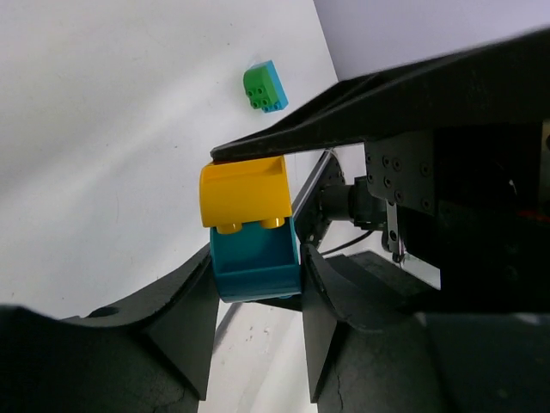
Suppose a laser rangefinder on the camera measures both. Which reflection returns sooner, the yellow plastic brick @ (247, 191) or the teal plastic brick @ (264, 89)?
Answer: the yellow plastic brick
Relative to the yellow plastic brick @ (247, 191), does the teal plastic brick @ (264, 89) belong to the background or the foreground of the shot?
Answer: the background
